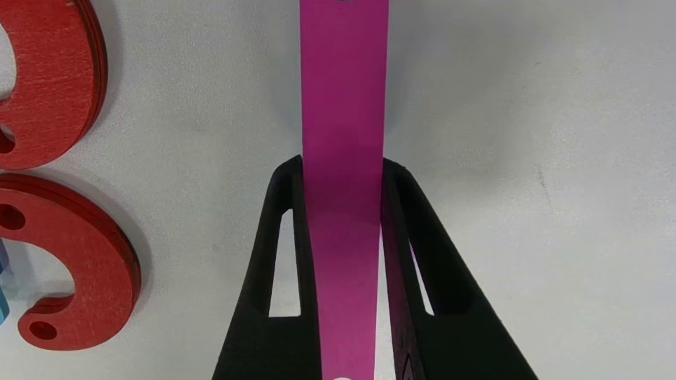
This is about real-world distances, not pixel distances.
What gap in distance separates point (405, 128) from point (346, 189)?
0.099 ft

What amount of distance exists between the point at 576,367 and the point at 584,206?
0.077m

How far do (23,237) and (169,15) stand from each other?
0.277 feet

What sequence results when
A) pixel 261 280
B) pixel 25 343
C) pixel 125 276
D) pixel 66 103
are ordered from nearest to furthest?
pixel 261 280 < pixel 66 103 < pixel 125 276 < pixel 25 343

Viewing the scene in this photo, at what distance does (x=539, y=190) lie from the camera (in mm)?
141

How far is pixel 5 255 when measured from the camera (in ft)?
0.482

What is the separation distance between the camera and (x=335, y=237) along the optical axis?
11.7 cm

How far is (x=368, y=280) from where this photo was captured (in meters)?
0.123

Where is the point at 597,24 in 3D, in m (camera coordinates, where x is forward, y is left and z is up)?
(0.118, -0.065, 0.042)

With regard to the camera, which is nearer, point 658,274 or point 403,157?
point 403,157

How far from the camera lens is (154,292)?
0.519 feet

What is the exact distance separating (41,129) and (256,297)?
0.083 meters

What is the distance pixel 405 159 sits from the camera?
0.135 meters

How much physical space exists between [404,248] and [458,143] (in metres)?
0.051

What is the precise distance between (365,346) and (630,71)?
104 mm

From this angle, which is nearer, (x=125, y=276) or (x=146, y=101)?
(x=146, y=101)

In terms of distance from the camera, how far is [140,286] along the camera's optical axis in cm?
15.7

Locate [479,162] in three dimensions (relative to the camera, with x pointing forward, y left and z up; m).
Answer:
(0.136, -0.041, 0.008)

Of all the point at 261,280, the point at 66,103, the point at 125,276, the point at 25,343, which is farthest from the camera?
the point at 25,343

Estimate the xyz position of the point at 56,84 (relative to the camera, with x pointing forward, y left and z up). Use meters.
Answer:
(0.112, 0.073, 0.027)

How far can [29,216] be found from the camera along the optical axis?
0.131 metres

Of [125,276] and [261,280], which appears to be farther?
[125,276]

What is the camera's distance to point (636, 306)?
6.56 inches
